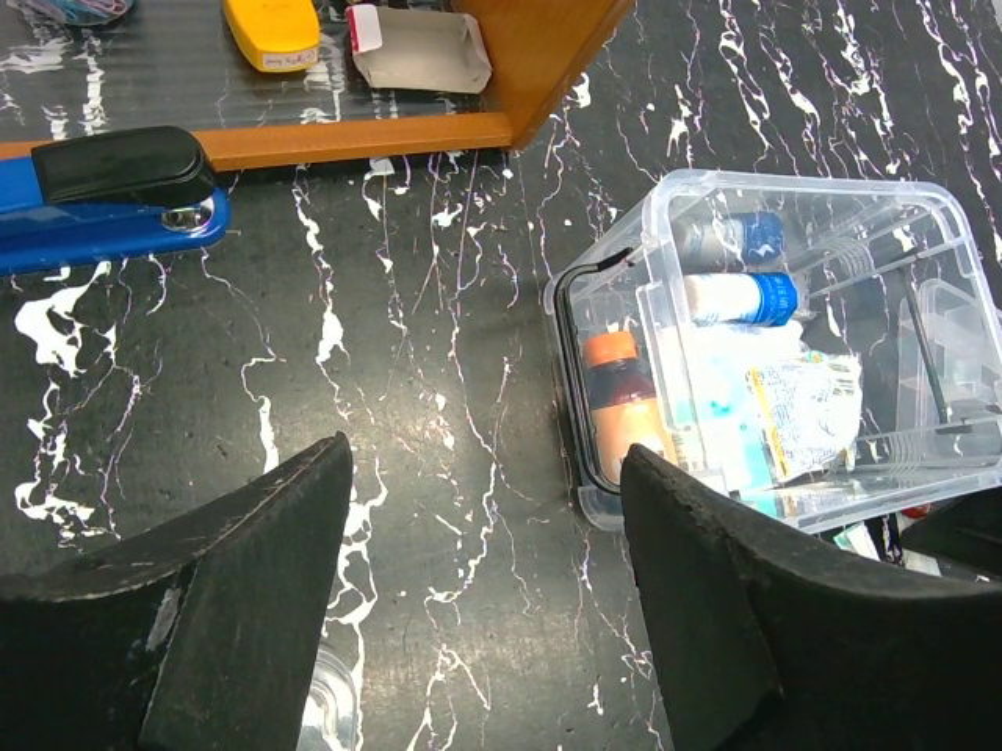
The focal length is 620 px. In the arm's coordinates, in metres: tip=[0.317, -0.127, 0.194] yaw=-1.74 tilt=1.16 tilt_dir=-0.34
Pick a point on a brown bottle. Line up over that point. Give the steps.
Brown bottle: pixel (620, 391)
Where the gripper would land: (356, 499)
Gap right in the image ≈ 0.131 m
Gap up in the image ≈ 0.058 m
Image right, in the arm's axes = (cos(yaw), sin(yaw)) = (cos(-1.74), sin(-1.74)) = (-0.168, -0.986)
Image up, in the arm's axes = (-sin(yaw), cos(yaw)) = (0.986, -0.168)
Move = gap right × image right + gap up × image up = 0.131 × (-0.168, -0.986) + 0.058 × (0.986, -0.168) = (0.035, -0.139) m
Target = tip + move = (0.317, -0.127) + (0.035, -0.139) = (0.352, -0.266) m
Distance to move = √(0.035² + (-0.139)²) = 0.143 m
Lined up to begin with (within 0.02 m)? 0.143 ≥ 0.02, so no
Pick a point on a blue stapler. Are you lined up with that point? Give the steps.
Blue stapler: pixel (110, 196)
Where the gripper would land: (356, 499)
Gap right in the image ≈ -0.118 m
Gap up in the image ≈ 0.117 m
Image right, in the arm's axes = (cos(yaw), sin(yaw)) = (cos(-1.74), sin(-1.74)) = (-0.168, -0.986)
Image up, in the arm's axes = (-sin(yaw), cos(yaw)) = (0.986, -0.168)
Move = gap right × image right + gap up × image up = -0.118 × (-0.168, -0.986) + 0.117 × (0.986, -0.168) = (0.135, 0.097) m
Target = tip + move = (0.317, -0.127) + (0.135, 0.097) = (0.452, -0.030) m
Distance to move = √(0.135² + 0.097²) = 0.166 m
Lined up (within 0.02 m)? 0.166 ≥ 0.02, so no
